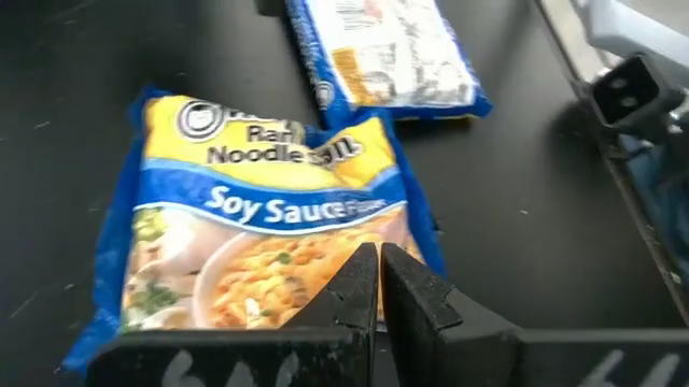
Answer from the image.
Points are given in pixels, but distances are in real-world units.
Q1. need distance the spot at pixel <548, 277> to the spot at pixel <454, 276>
Answer in a sentence.
A1. They're about 64 millimetres apart.

Q2. Quick one: depth of the spot at pixel <657, 113>? Answer in a sentence.
A2. The depth is 247 millimetres.

Q3. Distance of the spot at pixel <578, 109> from the lens? Tell me briefly.
A3. Approximately 288 millimetres.

Q4. Which is the more faraway one, the spot at pixel <454, 276> or the spot at pixel <618, 291>? Tell me briefly.
A4. The spot at pixel <618, 291>, I'd say.

Q5. What's the length of the vector from the spot at pixel <617, 75> to the spot at pixel <657, 113>? Tell me briefly.
A5. Approximately 41 millimetres.

